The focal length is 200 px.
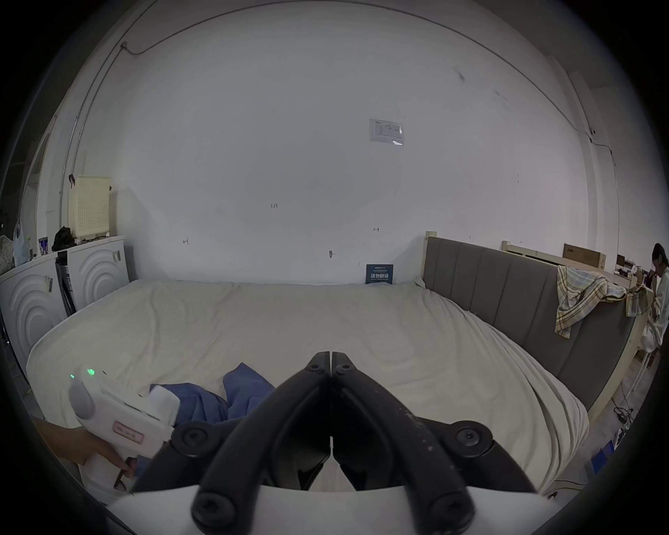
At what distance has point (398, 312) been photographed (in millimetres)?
769

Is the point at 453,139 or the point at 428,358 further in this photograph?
the point at 453,139

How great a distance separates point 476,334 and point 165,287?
4.980 ft

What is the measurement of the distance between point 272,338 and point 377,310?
0.435 meters

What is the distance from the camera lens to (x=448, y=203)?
1.157 meters

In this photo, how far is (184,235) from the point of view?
1.063 metres

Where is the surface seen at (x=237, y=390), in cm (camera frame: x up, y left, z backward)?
(-27.6, 21.9, -35.5)

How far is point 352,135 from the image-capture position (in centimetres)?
101.8

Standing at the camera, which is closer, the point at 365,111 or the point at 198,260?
the point at 365,111

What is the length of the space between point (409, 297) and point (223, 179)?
1.258 metres

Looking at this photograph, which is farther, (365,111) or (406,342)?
(365,111)

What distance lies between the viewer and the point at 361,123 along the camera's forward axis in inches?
39.43

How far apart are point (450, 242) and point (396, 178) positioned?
0.521 meters

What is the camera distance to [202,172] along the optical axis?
3.227 ft

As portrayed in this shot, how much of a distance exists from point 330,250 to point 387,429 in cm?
113.1

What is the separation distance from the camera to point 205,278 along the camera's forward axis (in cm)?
113.6

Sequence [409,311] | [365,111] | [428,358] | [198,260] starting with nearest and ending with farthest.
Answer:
[428,358] → [409,311] → [365,111] → [198,260]

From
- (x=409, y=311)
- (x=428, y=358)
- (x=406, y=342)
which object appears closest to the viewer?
(x=428, y=358)

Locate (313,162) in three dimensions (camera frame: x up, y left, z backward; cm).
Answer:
(61.2, 12.2, -104.3)

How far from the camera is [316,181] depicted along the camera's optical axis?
1070mm

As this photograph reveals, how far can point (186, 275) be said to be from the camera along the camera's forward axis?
3.673 feet

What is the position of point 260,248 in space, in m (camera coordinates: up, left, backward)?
(0.117, 0.448, -1.128)

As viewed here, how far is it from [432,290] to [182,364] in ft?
3.769
